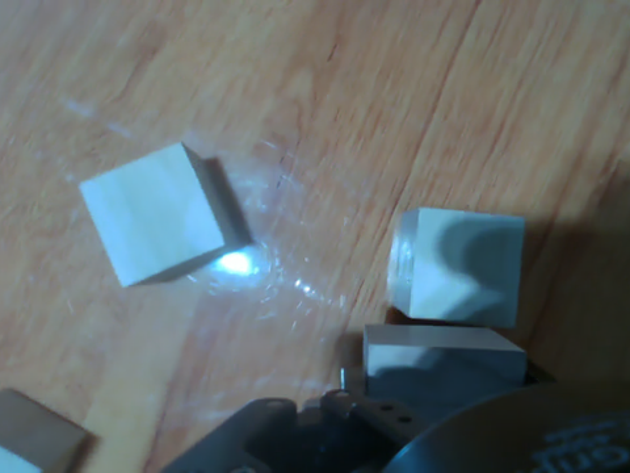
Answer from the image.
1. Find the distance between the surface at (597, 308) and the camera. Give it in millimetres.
311 millimetres
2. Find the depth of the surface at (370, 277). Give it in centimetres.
31 centimetres
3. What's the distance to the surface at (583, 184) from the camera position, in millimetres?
311 millimetres
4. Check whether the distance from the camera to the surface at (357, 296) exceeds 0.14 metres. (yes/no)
Yes
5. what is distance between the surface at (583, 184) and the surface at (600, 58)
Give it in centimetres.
7 centimetres
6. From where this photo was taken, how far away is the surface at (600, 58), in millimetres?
312 millimetres
